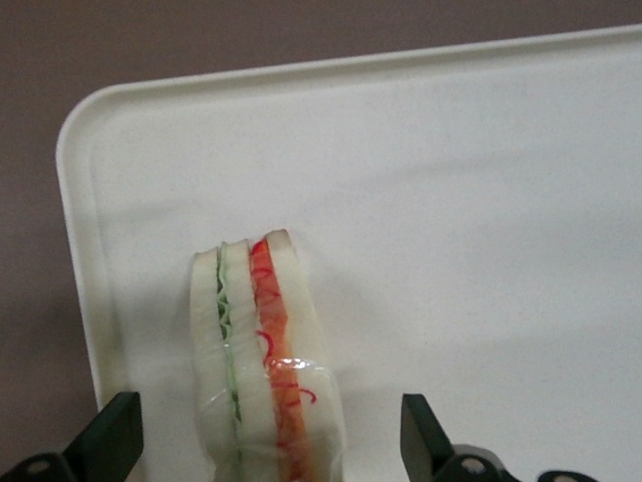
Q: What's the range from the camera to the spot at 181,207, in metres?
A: The spot at 181,207 sits 0.21 m from the camera.
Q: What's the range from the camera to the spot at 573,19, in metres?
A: The spot at 573,19 sits 0.24 m from the camera.
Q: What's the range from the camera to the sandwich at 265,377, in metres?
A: The sandwich at 265,377 sits 0.16 m from the camera.
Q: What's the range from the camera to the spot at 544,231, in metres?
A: The spot at 544,231 sits 0.23 m from the camera.
